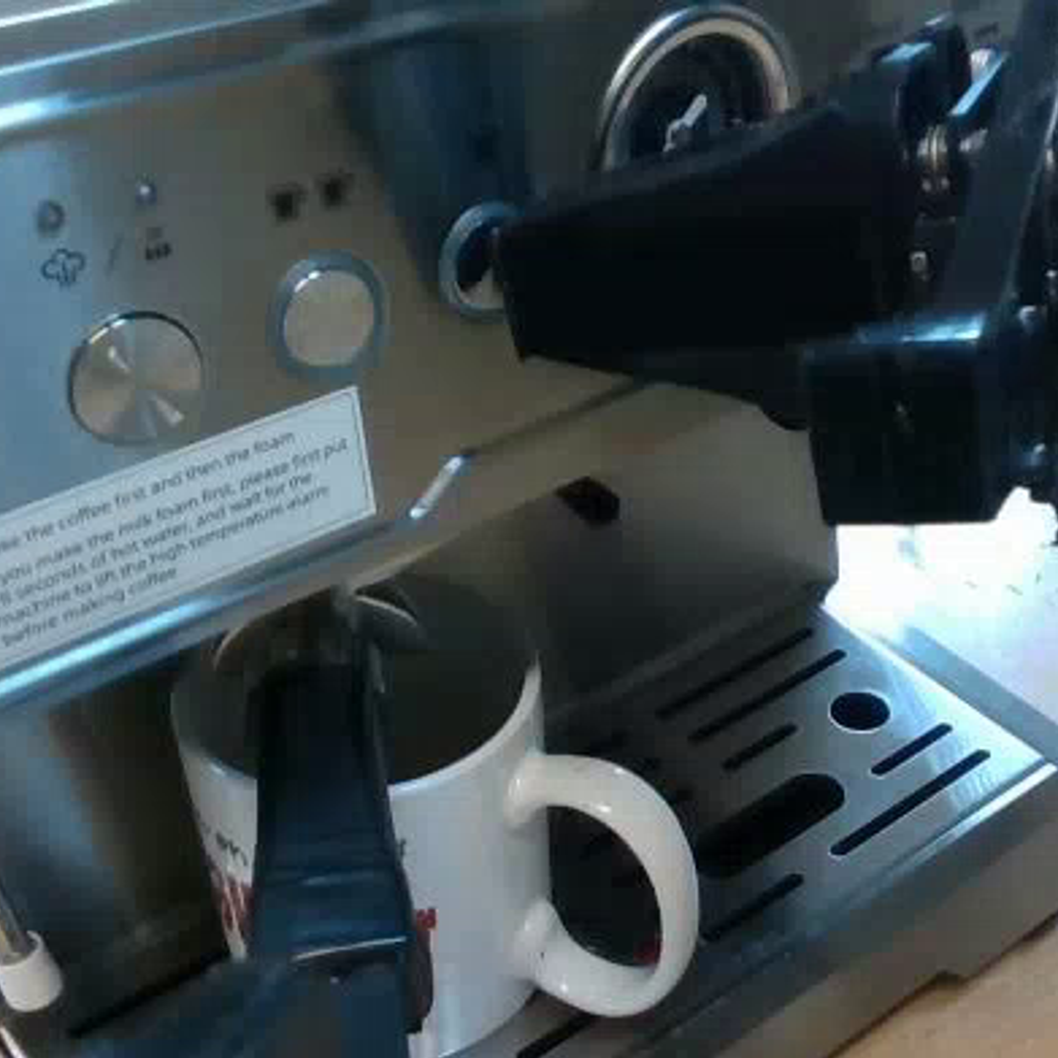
From where the camera stands, is the white mug near (x=458, y=813) or the espresso machine near (x=201, y=163) closer?
Answer: the espresso machine
Can you estimate how wide the knob near (x=139, y=374) actually is?
Answer: 0.018 m
From this vantage point, how far off is the knob near (x=139, y=374)?
Answer: 0.228 m
Estimate the camera's range to the white instruction label near (x=161, y=526).
Answer: 0.243 m
